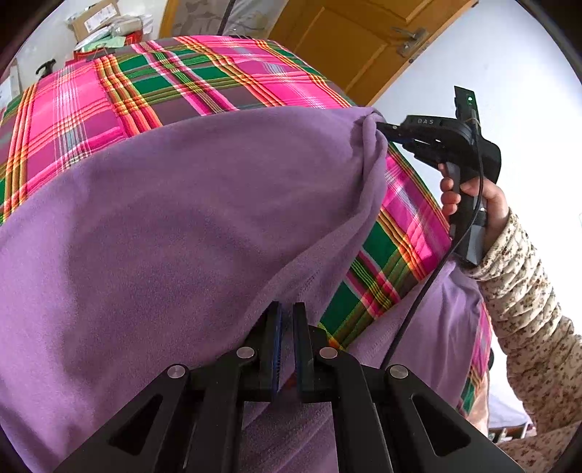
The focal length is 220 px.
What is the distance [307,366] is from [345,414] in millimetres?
26

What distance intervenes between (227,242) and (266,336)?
0.06 meters

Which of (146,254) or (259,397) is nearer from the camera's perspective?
(259,397)

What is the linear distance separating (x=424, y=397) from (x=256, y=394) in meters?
0.06

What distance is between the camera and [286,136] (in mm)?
183

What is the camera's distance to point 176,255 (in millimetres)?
111

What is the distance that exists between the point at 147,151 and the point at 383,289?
0.683ft

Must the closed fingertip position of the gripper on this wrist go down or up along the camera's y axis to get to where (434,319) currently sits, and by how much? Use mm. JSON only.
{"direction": "down", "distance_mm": 34}

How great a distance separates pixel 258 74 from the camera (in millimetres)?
227

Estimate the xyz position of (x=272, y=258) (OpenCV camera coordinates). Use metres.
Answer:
(-0.011, 0.005, 0.137)

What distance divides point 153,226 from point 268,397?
0.10 meters

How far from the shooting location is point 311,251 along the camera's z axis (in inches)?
5.75

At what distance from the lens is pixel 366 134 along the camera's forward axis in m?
0.24

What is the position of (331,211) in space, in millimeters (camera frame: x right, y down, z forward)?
(33, -30, 174)

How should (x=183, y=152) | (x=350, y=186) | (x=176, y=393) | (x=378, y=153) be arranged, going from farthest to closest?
(x=378, y=153), (x=350, y=186), (x=183, y=152), (x=176, y=393)

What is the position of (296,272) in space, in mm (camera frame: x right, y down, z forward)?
(4, 14, 135)

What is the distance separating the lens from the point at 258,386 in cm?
6.3

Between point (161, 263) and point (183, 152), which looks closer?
point (161, 263)

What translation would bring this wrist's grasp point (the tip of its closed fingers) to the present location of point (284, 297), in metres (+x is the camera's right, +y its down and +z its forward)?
(-0.003, -0.007, -0.004)

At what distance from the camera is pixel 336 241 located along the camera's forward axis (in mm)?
158

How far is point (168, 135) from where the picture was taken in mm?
129

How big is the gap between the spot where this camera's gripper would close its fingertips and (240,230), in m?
0.06

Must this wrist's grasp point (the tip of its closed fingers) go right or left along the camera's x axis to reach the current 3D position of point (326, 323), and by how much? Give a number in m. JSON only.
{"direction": "right", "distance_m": 0.024}

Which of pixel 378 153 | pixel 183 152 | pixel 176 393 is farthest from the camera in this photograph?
pixel 378 153

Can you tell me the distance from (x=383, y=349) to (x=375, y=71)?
1.07 m

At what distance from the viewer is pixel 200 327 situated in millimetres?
102

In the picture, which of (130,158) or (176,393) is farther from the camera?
(130,158)
